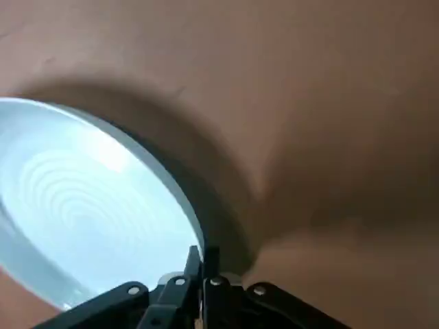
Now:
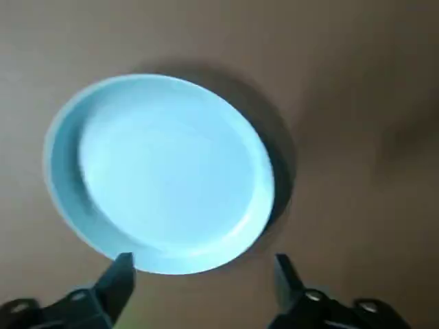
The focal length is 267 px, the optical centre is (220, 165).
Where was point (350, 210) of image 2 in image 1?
out of view
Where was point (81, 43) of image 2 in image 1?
out of view
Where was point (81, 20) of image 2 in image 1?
out of view
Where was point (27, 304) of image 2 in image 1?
on the gripper
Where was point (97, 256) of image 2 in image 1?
out of view
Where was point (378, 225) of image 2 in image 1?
out of view
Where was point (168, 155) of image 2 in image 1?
out of view
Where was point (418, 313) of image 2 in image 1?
out of view
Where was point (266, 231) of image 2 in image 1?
out of view
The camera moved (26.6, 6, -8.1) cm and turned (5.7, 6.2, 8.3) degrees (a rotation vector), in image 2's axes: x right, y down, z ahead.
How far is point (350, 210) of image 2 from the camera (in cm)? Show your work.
Same point in image 1: out of view, so can't triangulate
Estimated depth ≈ 23.4 cm
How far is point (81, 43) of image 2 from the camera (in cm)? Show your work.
Same point in image 1: out of view, so can't triangulate
Estimated depth ≈ 18.7 cm
